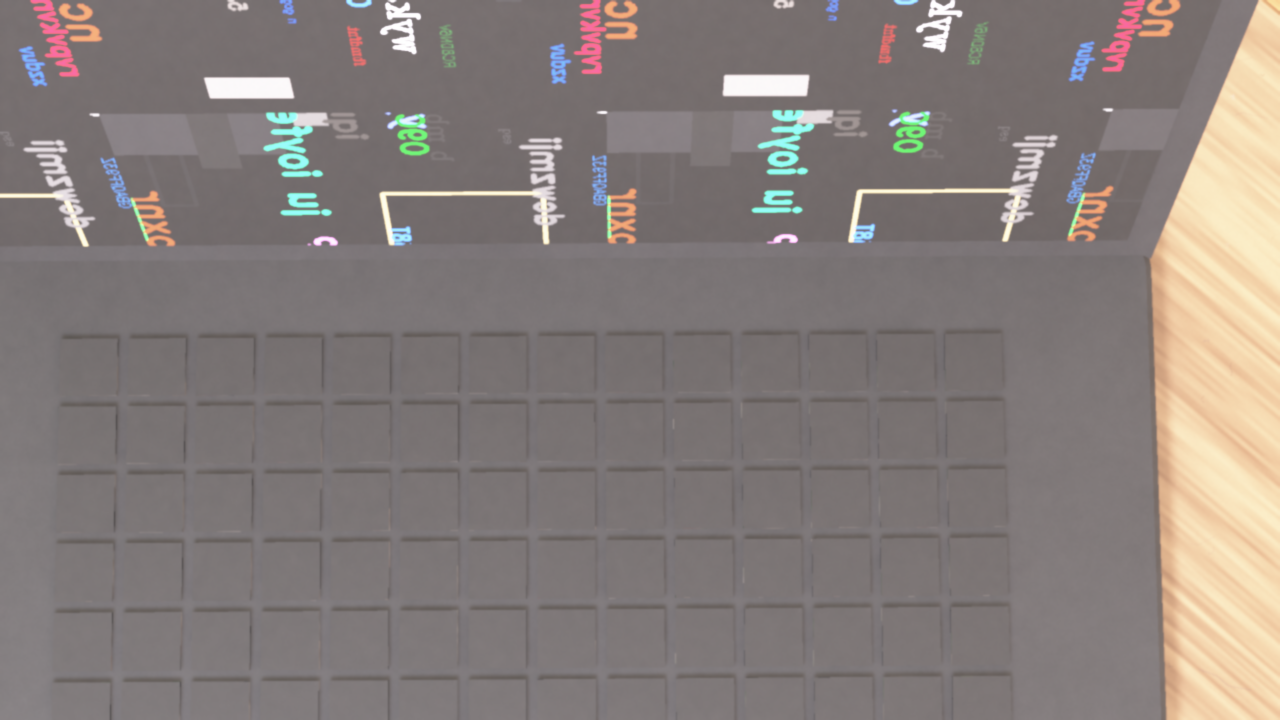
Operator: Depth to the laptop located at [588, 356], please.
Robot: 627 mm.
Operator: How far back from the lens is point [877, 685]?
Robot: 617 mm.
Operator: Distance of point [911, 655] from the lens?
Robot: 618 mm.
Operator: how far away is point [316, 201] from the camera in this shot
Robot: 601 mm.
Operator: how far away is the laptop located at [588, 356] from point [894, 511]
Robot: 95 mm.
Operator: In this photo, does point [894, 511] lie less than 900 mm from the point the shot was taken from?
Robot: Yes.
Operator: distance from camera to point [413, 450]?
Robot: 623 mm.
